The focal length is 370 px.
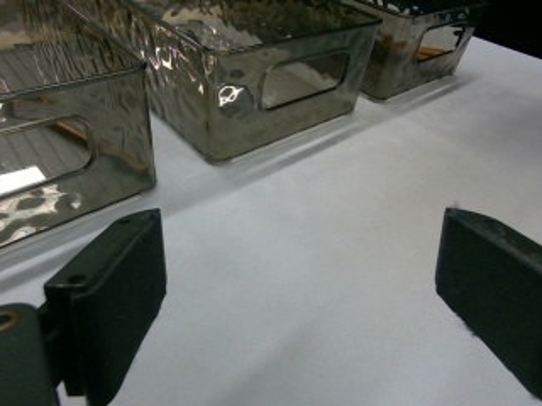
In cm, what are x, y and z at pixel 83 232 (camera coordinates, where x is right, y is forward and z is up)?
(-9.9, 19.3, -1.6)

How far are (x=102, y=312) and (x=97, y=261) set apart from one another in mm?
11

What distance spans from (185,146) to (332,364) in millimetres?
174

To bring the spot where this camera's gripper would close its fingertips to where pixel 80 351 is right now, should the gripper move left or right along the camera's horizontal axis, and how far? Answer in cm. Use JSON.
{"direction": "left", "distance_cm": 4.4}

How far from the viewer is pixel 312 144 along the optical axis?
279 mm

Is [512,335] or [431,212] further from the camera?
[431,212]

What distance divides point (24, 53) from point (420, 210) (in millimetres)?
370

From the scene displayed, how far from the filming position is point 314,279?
186 millimetres

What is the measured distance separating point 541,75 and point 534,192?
0.918 ft

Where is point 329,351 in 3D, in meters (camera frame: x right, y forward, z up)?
(0.025, 0.159, -0.064)

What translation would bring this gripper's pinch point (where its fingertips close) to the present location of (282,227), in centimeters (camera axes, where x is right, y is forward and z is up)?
(-0.4, 9.8, -0.7)

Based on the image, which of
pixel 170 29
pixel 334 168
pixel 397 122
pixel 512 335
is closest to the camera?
pixel 512 335

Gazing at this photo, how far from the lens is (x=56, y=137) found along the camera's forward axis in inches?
9.71

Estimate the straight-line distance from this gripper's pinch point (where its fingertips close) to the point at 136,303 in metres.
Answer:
0.054

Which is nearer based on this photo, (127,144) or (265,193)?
(127,144)

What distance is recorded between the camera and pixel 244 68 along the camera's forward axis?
208 millimetres

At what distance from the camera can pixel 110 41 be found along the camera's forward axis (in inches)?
7.78

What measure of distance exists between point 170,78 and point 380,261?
17.3 cm

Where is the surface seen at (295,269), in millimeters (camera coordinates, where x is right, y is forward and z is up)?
(13, 190, -35)

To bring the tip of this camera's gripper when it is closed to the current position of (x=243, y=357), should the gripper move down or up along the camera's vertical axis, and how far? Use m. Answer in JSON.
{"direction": "down", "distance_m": 0.057}

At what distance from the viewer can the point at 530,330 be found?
67mm

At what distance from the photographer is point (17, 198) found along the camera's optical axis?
0.550 ft

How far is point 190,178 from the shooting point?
235 millimetres

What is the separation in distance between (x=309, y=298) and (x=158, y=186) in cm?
11.5

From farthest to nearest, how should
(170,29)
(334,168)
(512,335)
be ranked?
(334,168) > (170,29) > (512,335)

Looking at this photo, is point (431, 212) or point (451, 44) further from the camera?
point (451, 44)

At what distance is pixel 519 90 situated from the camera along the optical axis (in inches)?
15.85
